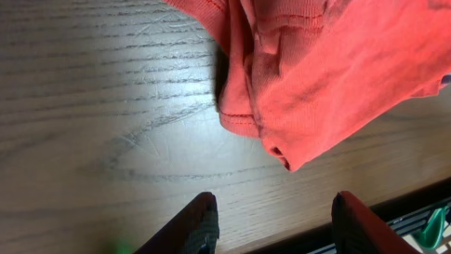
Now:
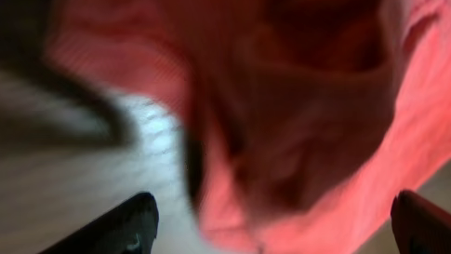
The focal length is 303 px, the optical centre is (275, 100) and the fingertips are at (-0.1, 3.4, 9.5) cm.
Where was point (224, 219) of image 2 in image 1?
[238, 105]
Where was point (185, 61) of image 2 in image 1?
out of view
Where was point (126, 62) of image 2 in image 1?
out of view
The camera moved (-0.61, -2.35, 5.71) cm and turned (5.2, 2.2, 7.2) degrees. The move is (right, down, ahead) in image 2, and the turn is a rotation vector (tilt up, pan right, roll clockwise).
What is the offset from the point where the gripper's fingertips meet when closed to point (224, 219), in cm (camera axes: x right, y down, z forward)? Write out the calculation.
Match in image 1: (238, 105)
Lens distortion: small
With the camera's turn undone = (238, 105) rotated by (-5.2, -2.2, -7.2) degrees = (229, 138)
Disparity in y = 138 - 219 = -81 px
Pixels from centre = 138 - 100 = 38 px
Depth = (focal length * move down - pixels from centre * move ahead) / disparity = (303 * (-2.35) - 38 * 5.71) / (-81) = (-712.05 - 216.98) / (-81) = -929.03 / (-81) = 11.5 cm
Right of the camera = (x - centre x) * depth / focal length = (224 - 275) * 11.5 / 303 = -1.9 cm
Down from the camera = (y - centre y) * depth / focal length = (219 - 100) * 11.5 / 303 = 4.5 cm
Offset = (right, down, depth) - fingertips = (-1.9, 4.5, 11.5) - (-0.1, 3.4, 9.5) = (-1.8, 1.1, 2.0) cm
Between the fingers? no
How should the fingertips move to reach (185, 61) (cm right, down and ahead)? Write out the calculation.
Match in image 1: out of view, so can't triangulate
Depth ≈ 10.0 cm
Right of the camera = (x - centre x) * depth / focal length = (185 - 275) * 10.0 / 303 = -3.0 cm
Down from the camera = (y - centre y) * depth / focal length = (61 - 100) * 10.0 / 303 = -1.3 cm
Offset = (right, down, depth) - fingertips = (-3.0, -1.3, 10.0) - (-0.1, 3.4, 9.5) = (-2.9, -4.7, 0.5) cm
Between the fingers? no
